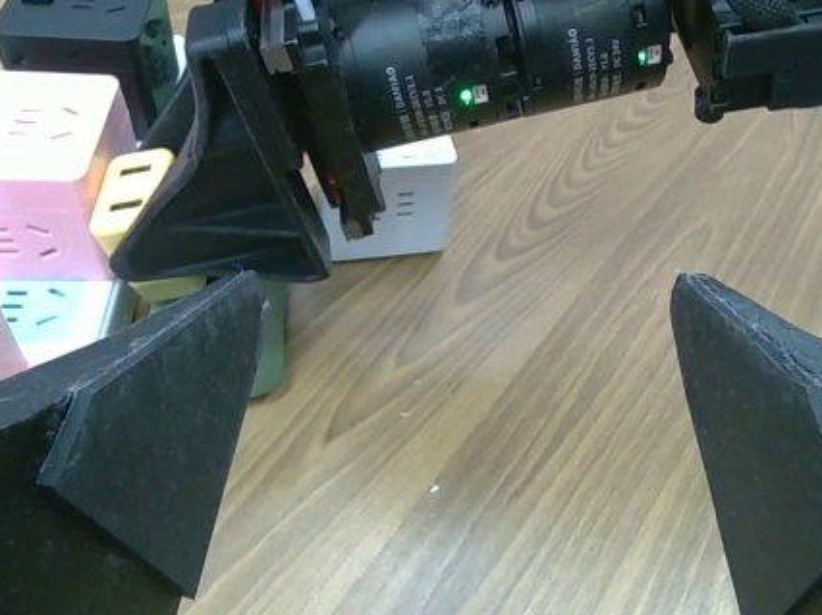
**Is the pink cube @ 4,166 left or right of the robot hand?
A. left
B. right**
A.

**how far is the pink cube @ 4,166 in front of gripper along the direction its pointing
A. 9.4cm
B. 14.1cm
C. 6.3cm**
A.

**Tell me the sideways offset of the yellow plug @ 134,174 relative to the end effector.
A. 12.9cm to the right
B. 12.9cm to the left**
B.

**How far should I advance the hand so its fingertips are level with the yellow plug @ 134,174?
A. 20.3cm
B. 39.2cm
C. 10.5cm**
C.

